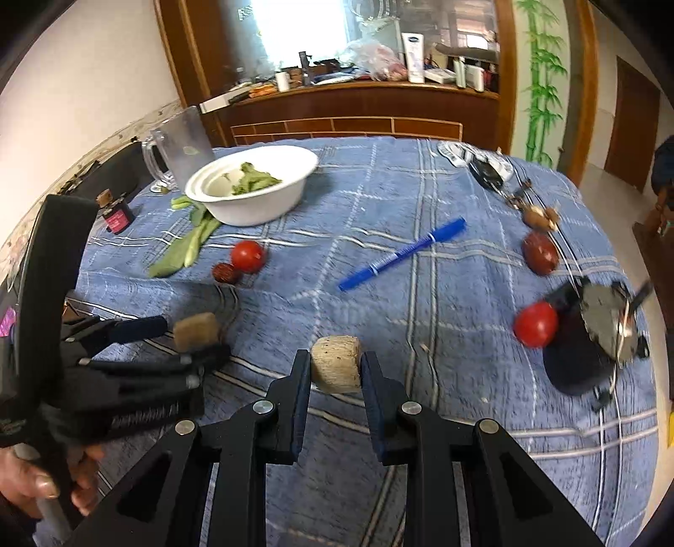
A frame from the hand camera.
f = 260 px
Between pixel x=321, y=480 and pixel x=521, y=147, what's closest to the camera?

Pixel x=321, y=480

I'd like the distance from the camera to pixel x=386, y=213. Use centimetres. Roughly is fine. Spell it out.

Twenty-five centimetres

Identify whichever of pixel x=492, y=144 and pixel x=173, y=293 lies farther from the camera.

Pixel x=492, y=144

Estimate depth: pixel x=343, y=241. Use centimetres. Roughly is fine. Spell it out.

Twenty-three centimetres

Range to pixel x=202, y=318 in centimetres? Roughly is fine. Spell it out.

Seventeen centimetres

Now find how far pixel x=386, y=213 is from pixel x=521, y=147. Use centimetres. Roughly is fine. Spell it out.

Seventy-seven centimetres

